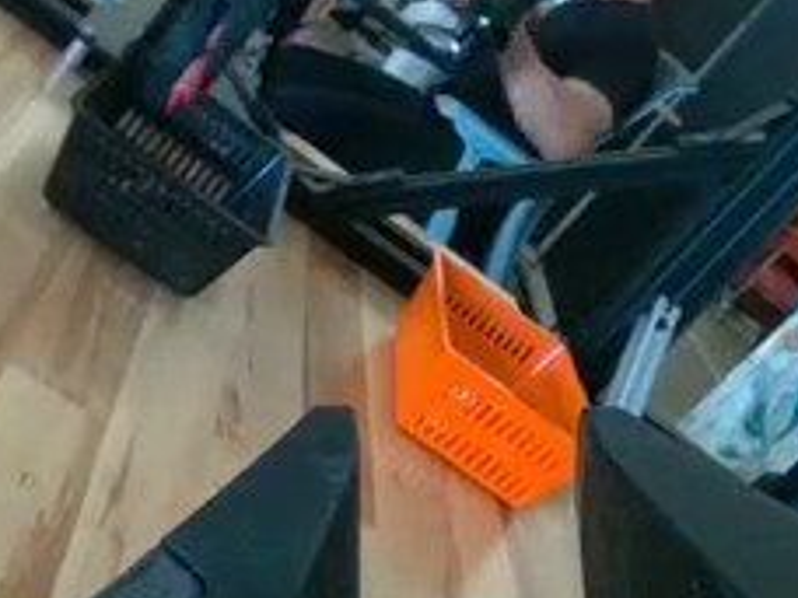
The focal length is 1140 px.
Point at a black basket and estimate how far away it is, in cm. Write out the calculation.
Position in the image: (166, 183)
Endpoints: (75, 117), (265, 241)
Size in pixels = √((265 - 75)² + (241 - 117)²) = 227 px
Real size ≈ 10.4 cm
Depth = focal length × real size / size in pixels = 1140 × 10.4 / 227 = 52.2 cm
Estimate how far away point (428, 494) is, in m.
0.573
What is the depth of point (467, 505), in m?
0.593
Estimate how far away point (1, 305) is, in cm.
44.6
